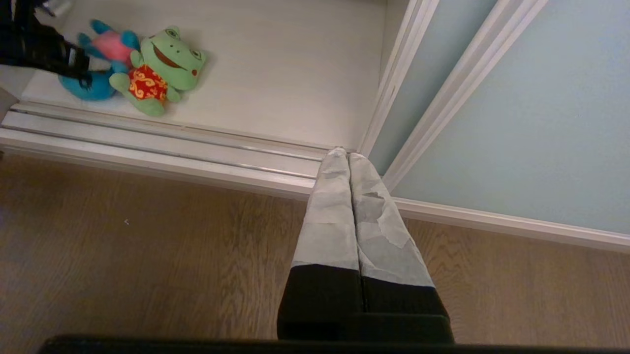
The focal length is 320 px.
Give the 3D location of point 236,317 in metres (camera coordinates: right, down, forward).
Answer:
(-0.171, 0.295, 0.667)

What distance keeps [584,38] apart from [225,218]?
0.682 metres

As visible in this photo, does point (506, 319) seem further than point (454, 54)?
Yes

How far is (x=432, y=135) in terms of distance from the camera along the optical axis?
403mm

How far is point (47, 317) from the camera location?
639mm

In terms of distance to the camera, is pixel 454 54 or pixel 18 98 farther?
pixel 18 98

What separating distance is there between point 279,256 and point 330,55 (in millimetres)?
512

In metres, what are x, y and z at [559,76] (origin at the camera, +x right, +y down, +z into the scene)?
(0.227, -0.096, 0.290)

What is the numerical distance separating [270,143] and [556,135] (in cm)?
52.9

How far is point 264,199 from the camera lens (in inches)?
29.89

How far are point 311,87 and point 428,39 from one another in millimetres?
480

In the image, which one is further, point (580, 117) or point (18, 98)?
point (18, 98)

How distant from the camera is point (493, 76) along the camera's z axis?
0.301m

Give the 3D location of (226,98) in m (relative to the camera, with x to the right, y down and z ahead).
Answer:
(-0.214, -0.190, 0.745)

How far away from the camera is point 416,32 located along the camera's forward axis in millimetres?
307

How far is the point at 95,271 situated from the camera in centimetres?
67.6

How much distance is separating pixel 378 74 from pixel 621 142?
51.3cm

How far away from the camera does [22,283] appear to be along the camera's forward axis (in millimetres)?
657

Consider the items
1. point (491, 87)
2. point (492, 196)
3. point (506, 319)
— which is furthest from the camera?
point (506, 319)

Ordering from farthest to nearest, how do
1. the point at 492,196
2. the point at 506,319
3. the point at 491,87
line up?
the point at 506,319 → the point at 492,196 → the point at 491,87

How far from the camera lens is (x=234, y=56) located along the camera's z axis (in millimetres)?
782

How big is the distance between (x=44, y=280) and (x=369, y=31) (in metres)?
0.960

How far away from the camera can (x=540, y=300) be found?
726 mm
